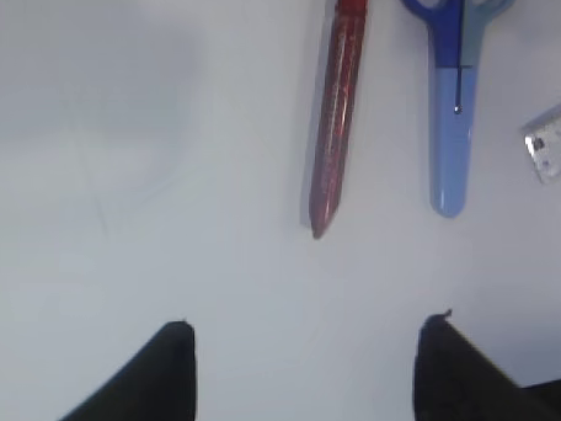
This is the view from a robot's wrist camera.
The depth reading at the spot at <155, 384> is 9 cm.
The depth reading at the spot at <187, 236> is 28 cm.
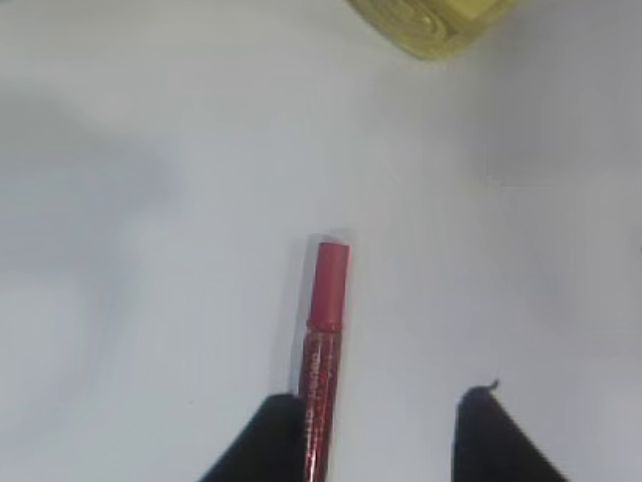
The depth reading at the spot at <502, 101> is 30 cm.
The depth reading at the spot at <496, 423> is 10 cm.
